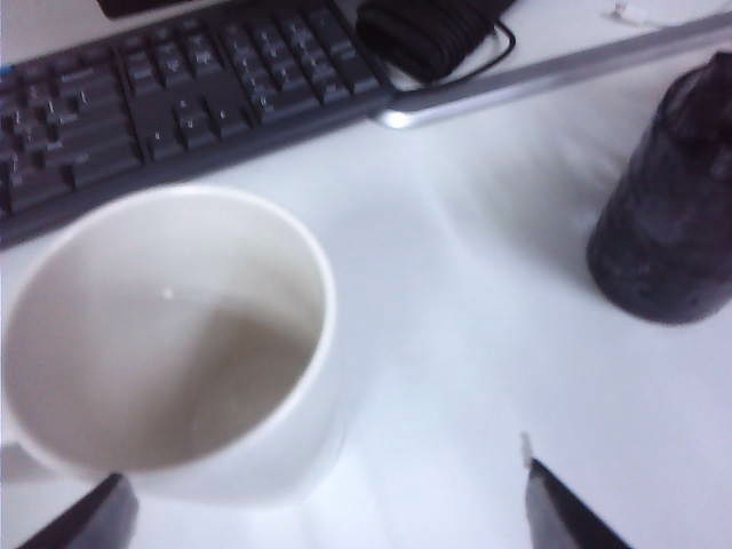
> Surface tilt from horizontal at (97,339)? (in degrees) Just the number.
86
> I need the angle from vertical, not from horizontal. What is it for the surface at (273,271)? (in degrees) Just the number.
6
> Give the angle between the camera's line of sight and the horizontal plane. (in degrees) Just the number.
60
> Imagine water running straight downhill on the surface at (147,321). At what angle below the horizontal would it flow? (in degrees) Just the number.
85
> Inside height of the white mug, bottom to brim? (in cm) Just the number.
11.5
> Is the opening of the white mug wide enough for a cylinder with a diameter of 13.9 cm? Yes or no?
No.
